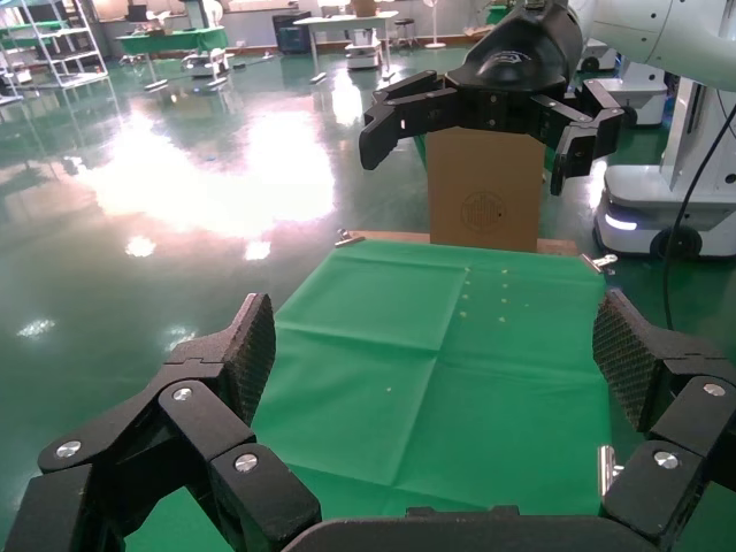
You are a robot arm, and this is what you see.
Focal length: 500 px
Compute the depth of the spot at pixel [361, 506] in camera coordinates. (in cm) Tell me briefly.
The spot at pixel [361, 506] sits 56.6 centimetres from the camera.

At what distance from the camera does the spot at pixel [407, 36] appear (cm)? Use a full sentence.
Measured from the camera, the spot at pixel [407, 36] is 589.1 centimetres away.

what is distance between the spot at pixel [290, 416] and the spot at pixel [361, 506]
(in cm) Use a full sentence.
The distance of the spot at pixel [290, 416] from the spot at pixel [361, 506] is about 17.2 centimetres.

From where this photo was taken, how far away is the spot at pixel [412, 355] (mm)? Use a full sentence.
The camera sees the spot at pixel [412, 355] at a depth of 790 millimetres.

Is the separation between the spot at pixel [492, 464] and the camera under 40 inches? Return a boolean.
True

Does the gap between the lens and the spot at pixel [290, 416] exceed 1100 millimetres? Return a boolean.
False

